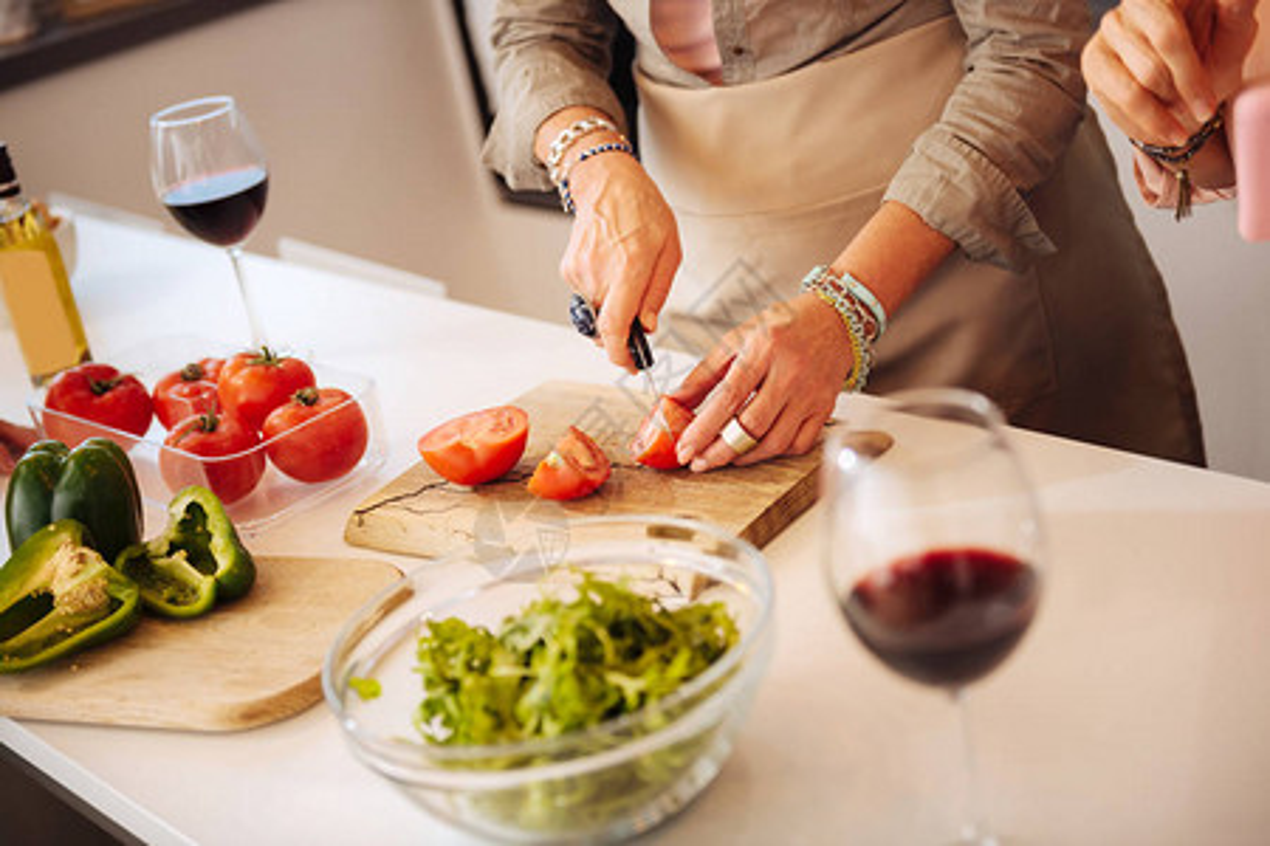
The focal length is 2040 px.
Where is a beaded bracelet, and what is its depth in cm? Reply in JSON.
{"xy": [853, 317], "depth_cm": 127.9}
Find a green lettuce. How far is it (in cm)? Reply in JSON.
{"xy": [563, 664], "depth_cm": 92.0}
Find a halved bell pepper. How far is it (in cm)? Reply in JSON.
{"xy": [190, 559], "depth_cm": 117.0}
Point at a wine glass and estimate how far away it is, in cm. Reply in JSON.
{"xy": [213, 179], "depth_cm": 138.6}
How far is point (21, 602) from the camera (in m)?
1.127
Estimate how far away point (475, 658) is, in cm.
95.6
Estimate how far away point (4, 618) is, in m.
1.124
